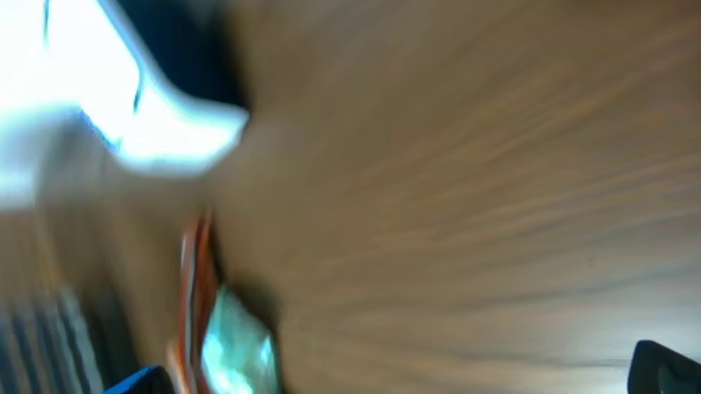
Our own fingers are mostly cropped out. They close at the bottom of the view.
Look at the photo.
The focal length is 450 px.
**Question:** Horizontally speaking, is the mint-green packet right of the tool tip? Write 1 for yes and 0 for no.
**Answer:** 0

